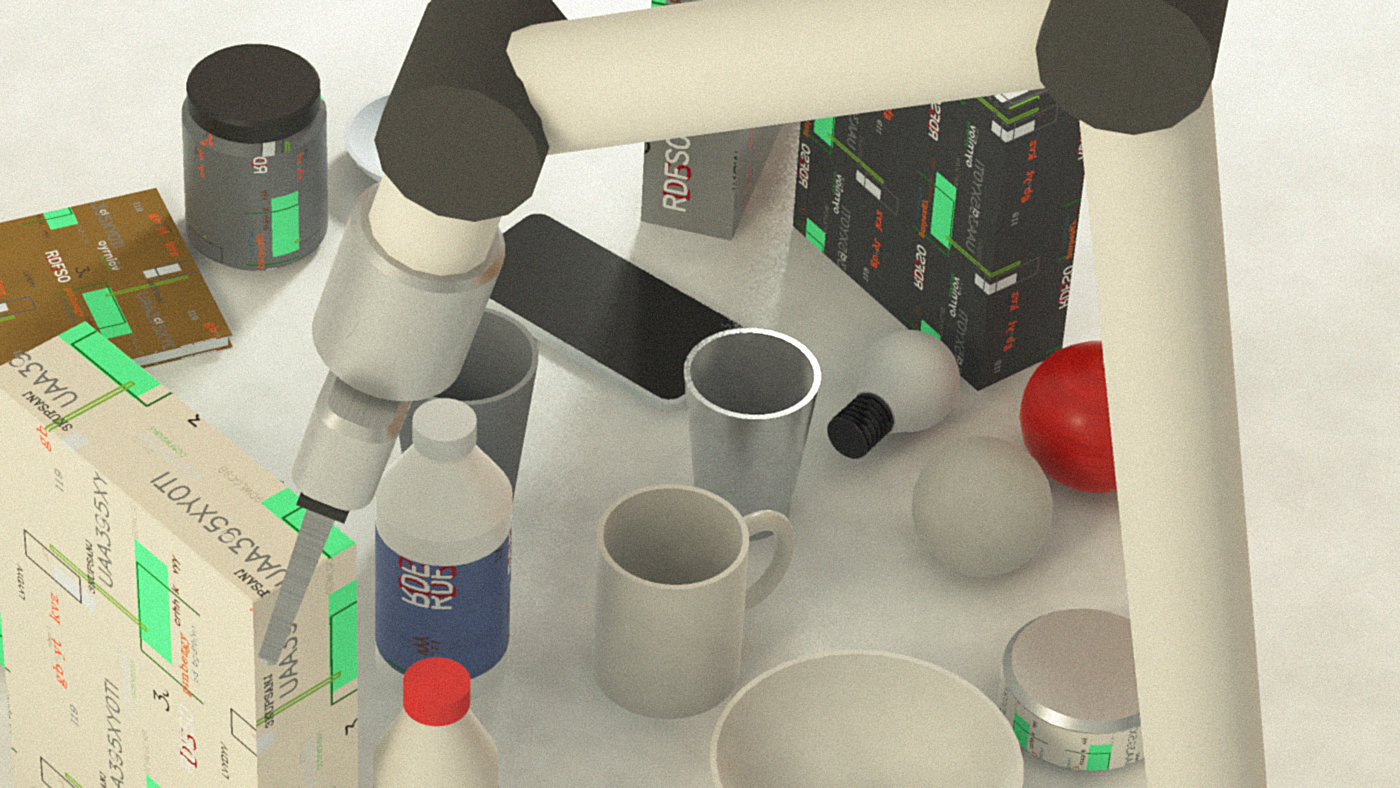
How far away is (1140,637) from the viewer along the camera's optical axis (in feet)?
5.900

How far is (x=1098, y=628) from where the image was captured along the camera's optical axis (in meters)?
2.269

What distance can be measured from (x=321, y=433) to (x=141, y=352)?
0.680 m

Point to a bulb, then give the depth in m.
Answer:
[896,391], 2.384 m

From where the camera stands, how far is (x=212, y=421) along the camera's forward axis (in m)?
2.404

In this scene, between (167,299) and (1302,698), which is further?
(167,299)

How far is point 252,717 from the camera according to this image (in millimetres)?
1976

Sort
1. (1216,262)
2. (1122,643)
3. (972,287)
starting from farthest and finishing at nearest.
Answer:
(972,287)
(1122,643)
(1216,262)

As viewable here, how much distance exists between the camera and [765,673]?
7.276 feet

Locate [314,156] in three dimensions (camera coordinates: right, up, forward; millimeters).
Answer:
(-205, 126, 2459)

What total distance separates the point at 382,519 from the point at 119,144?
0.455 meters

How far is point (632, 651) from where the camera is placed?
7.329 ft

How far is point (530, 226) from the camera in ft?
8.270

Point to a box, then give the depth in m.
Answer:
[953, 219], 2.403 m

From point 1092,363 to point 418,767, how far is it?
1.578ft

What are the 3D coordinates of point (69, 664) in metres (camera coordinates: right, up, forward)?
(-0.285, -0.122, 2.092)

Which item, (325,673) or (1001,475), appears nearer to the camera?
(325,673)

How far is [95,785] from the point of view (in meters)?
2.129

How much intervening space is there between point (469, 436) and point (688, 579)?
172mm
